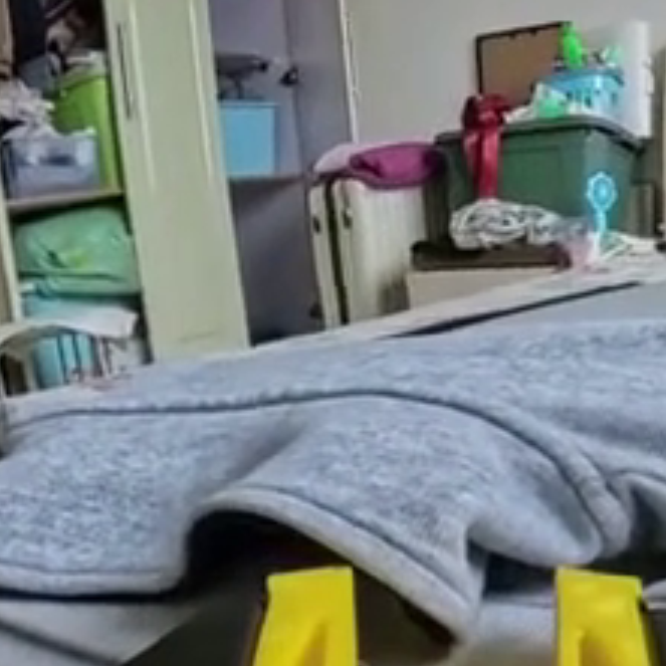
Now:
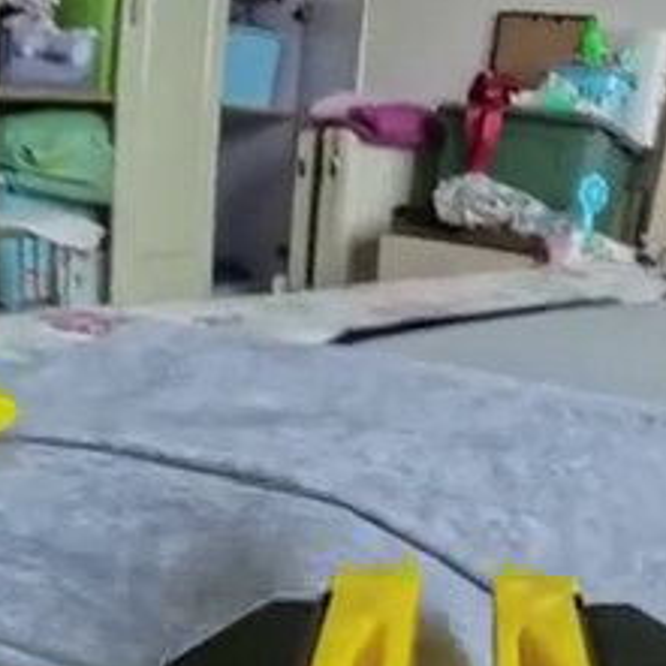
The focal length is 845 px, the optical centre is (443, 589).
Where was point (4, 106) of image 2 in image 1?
[20, 216]
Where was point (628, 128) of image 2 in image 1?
[623, 122]
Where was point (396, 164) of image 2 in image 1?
[406, 203]
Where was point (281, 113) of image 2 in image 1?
[288, 176]
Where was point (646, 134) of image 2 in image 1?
[642, 124]
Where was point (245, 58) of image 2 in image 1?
[242, 131]
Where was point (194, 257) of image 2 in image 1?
[230, 330]
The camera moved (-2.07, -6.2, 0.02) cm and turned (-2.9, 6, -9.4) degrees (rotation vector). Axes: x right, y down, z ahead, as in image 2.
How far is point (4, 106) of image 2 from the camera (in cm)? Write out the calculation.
Match in image 1: (20, 216)
Lens distortion: too large to triangulate
Depth ≈ 259.3 cm
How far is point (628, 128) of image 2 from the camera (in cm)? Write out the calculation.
Match in image 1: (623, 122)
Lens distortion: too large to triangulate
Depth ≈ 268.8 cm
